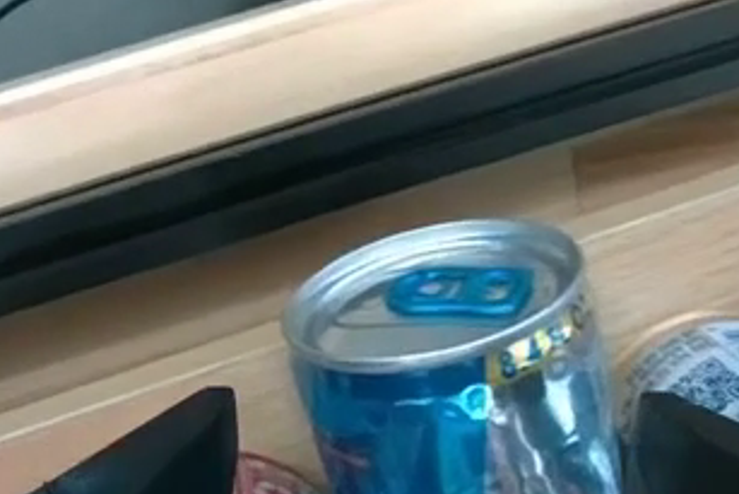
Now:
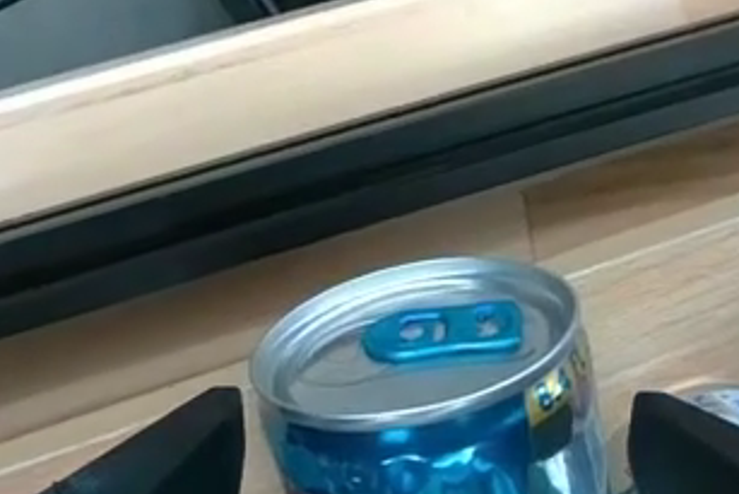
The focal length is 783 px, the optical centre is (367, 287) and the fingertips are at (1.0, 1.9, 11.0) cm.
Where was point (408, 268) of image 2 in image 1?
[439, 229]
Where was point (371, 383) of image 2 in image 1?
[393, 330]
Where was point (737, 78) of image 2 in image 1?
out of view
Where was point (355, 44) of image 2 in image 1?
[384, 20]
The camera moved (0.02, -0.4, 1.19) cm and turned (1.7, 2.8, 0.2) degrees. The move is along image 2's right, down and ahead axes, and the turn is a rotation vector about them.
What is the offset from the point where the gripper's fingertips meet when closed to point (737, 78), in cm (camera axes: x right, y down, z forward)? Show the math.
In image 1: out of view, so can't triangulate
Depth by eye ≈ 17.2 cm
Right of the camera = (x - centre x) × depth / focal length = (737 - 367) × 17.2 / 783 = 8.1 cm
Down from the camera = (y - centre y) × depth / focal length = (78 - 287) × 17.2 / 783 = -4.6 cm
From the fingertips = (right, down, depth) - fingertips = (8.1, -4.6, 17.2) - (1.0, 1.9, 11.0) = (7.1, -6.5, 6.2) cm
Between the fingers? no
